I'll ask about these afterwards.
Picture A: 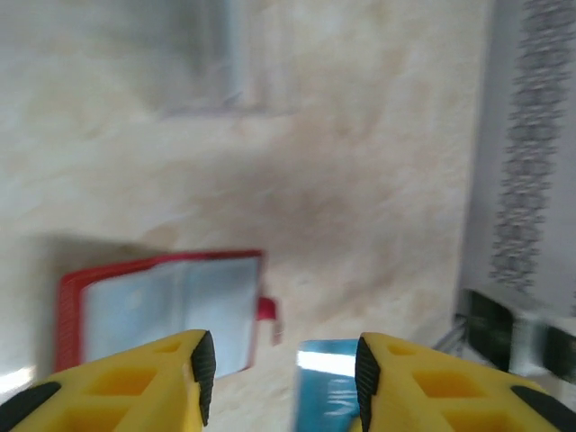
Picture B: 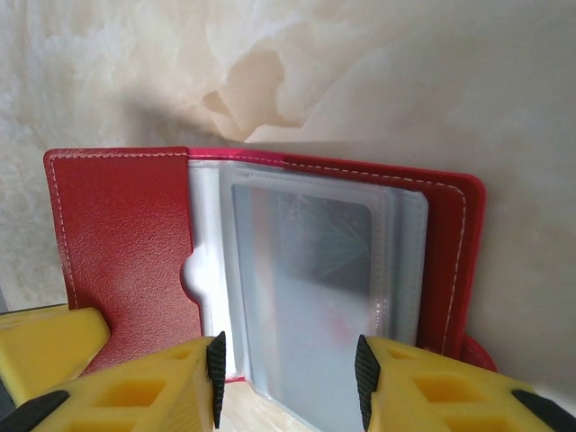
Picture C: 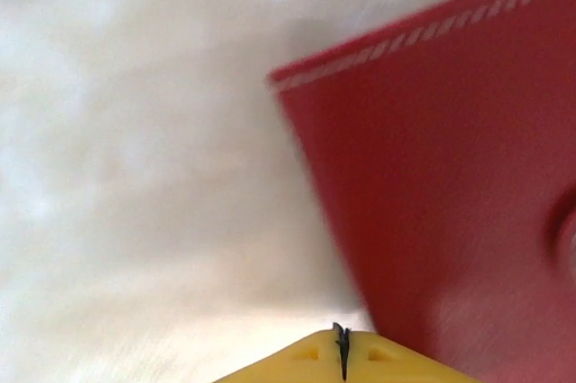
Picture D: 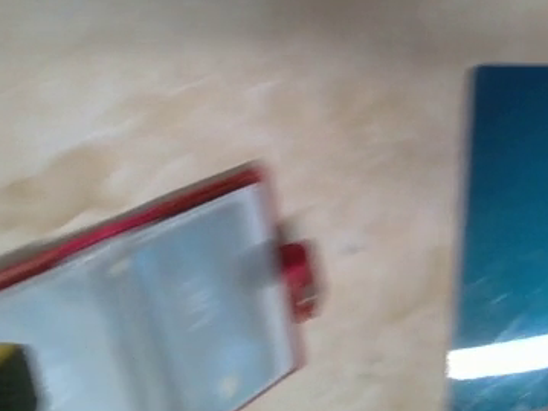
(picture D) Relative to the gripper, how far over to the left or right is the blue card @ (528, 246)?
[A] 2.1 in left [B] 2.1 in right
B
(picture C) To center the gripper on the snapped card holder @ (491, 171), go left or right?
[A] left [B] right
B
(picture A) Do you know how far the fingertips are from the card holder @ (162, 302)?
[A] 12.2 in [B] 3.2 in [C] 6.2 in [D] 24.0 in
C
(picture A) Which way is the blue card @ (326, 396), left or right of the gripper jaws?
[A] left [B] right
B
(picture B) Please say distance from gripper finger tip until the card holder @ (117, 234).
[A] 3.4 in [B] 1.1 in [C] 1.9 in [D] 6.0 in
A
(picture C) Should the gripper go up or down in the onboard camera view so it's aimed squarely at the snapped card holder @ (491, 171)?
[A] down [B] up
B
